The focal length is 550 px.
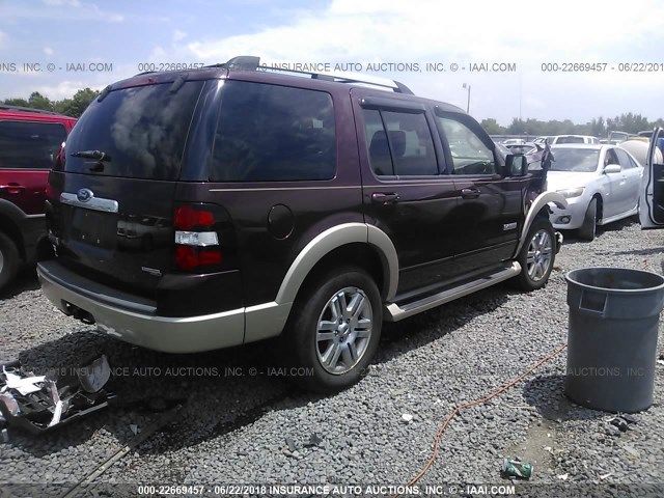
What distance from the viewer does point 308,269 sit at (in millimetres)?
3227

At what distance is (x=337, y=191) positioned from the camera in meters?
3.43

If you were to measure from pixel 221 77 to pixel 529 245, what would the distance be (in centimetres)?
395

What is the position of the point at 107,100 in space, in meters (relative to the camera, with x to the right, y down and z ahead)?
(-1.48, -0.98, 3.60)

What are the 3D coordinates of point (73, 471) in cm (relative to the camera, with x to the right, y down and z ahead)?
(-132, 113, 279)

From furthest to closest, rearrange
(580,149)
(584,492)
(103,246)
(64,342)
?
(580,149), (64,342), (103,246), (584,492)

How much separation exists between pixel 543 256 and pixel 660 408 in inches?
111

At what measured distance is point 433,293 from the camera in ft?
14.4

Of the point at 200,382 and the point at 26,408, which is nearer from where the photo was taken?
the point at 26,408

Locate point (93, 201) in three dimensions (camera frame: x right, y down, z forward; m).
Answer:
(-1.40, -0.28, 3.23)

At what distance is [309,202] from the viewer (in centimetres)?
325

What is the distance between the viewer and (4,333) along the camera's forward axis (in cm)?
463

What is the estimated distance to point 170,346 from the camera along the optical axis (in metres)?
2.85

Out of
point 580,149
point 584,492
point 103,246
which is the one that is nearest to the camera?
point 584,492

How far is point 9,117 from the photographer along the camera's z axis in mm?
5805

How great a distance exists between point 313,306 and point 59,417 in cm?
153

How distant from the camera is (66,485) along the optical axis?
2691 millimetres

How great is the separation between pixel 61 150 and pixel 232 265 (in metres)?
1.87

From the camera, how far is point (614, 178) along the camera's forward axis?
32.7 feet

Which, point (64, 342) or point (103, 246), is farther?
point (64, 342)

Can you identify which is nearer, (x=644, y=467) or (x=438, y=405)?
(x=644, y=467)

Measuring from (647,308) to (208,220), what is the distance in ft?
8.35

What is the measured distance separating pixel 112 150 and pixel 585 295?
2.97m
